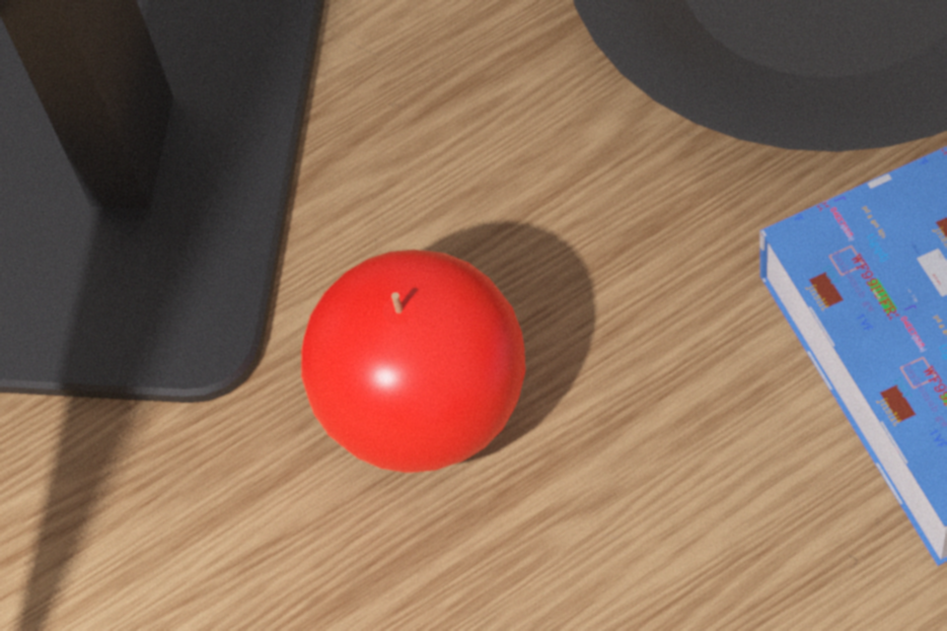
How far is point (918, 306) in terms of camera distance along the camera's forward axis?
2.773 feet

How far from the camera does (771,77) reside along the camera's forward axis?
3.075 feet

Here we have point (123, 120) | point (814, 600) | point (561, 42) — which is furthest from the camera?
point (561, 42)

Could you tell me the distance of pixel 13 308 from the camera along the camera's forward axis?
917 millimetres

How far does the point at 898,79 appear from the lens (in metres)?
0.928

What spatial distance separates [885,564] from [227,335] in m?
0.266

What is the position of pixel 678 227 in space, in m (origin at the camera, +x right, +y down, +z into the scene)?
(0.081, -0.035, 0.914)

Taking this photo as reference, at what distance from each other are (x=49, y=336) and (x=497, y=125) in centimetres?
20.0

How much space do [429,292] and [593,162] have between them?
0.450 feet

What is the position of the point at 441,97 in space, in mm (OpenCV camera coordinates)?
(-13, -91, 957)

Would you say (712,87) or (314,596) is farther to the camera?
(712,87)

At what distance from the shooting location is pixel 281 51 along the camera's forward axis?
3.166ft

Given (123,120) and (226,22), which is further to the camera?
(226,22)

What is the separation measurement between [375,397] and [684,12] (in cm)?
24.3

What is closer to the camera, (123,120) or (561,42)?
(123,120)

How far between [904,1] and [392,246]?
23.5cm

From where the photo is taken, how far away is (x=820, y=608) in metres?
0.830

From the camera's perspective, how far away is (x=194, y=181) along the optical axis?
93.7 cm

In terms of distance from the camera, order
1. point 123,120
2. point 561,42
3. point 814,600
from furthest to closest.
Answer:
point 561,42 → point 123,120 → point 814,600

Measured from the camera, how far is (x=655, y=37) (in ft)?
3.100

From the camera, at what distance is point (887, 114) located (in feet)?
2.991

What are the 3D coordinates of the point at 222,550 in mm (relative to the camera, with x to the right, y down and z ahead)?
(-94, 88, 866)

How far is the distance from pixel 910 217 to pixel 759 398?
8.8 cm
